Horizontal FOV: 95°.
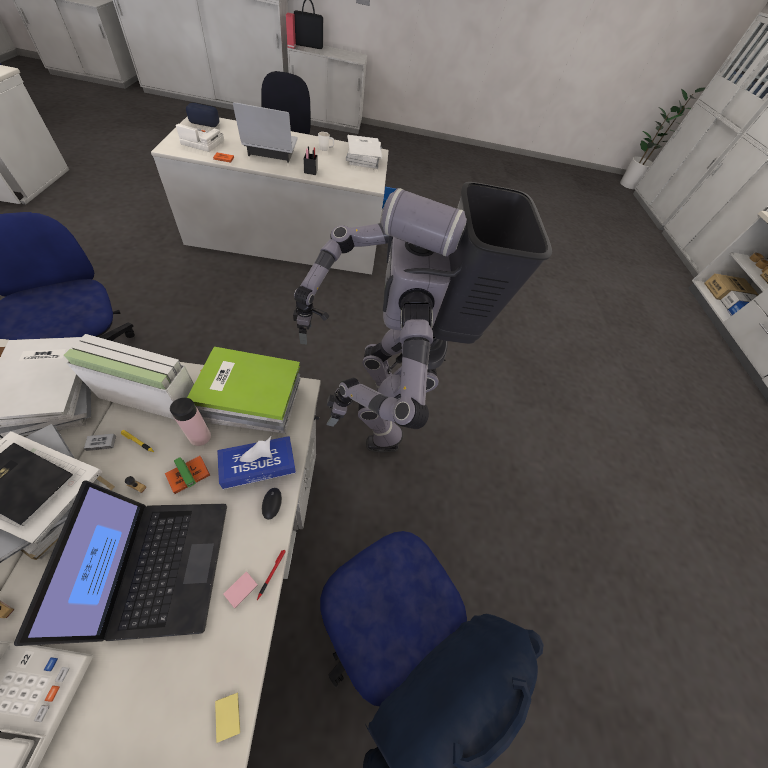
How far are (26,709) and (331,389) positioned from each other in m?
1.68

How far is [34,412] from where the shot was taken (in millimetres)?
1059

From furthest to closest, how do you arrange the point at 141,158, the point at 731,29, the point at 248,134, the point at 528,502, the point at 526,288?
the point at 731,29
the point at 141,158
the point at 526,288
the point at 248,134
the point at 528,502

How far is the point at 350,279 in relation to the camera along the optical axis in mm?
2885

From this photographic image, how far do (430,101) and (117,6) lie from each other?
352.2 centimetres

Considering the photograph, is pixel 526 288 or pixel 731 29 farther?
pixel 731 29

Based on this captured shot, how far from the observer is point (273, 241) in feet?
8.90

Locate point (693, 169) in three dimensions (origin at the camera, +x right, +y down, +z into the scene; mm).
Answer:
(3440, -2384, 3918)

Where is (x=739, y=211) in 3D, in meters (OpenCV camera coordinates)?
(3.396, -1.648, 3.368)

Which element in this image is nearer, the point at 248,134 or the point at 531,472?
the point at 531,472

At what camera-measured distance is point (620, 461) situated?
7.412 feet

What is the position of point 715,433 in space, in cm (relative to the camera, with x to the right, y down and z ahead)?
(236.9, 35.4, 251.9)

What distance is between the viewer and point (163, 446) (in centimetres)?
117.8

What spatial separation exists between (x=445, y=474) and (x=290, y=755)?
1.32 meters

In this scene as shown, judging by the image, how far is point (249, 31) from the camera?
3.83 m

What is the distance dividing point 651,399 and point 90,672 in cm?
327.1

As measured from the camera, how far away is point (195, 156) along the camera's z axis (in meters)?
2.28

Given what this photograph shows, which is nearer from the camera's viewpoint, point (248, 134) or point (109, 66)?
point (248, 134)

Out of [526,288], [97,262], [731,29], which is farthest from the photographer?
[731,29]

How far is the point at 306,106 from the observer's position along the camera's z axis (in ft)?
10.08

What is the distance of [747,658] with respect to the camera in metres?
1.71

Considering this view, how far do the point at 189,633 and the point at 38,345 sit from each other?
1.06 m

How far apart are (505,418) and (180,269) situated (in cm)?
259.7
